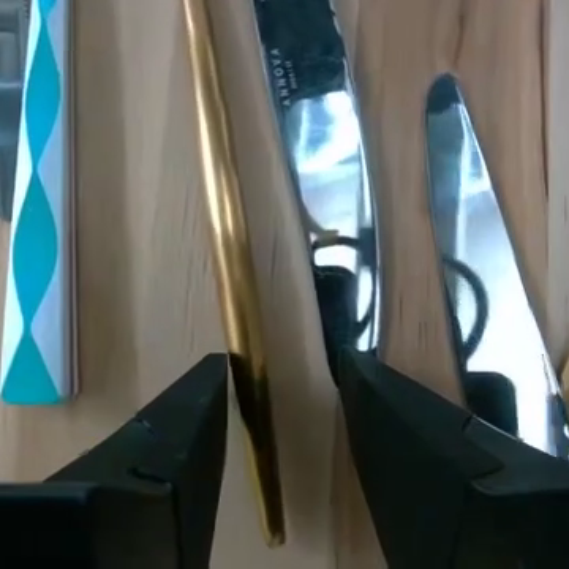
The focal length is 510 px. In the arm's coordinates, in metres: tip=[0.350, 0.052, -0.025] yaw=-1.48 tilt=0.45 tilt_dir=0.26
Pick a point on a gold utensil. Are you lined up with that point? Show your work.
Gold utensil: pixel (239, 301)
Spot straight below the gripper: (290, 377)
Offset right in the picture ≈ -0.010 m
Offset up in the picture ≈ 0.015 m
Picture right, in the arm's axes = (cos(yaw), sin(yaw)) = (cos(-1.48), sin(-1.48)) = (0.091, -0.996)
Picture up, in the arm's axes = (-sin(yaw), cos(yaw)) = (0.996, 0.091)
Move = offset right · picture right + offset up · picture up = -0.010 · (0.091, -0.996) + 0.015 · (0.996, 0.091) = (0.014, 0.011) m
Goal = tip + move = (0.350, 0.052) + (0.014, 0.011) = (0.364, 0.063) m
Distance to move = √(0.014² + 0.011²) = 0.018 m
Lined up (within 0.02 m)? 0.018 < 0.02, so yes
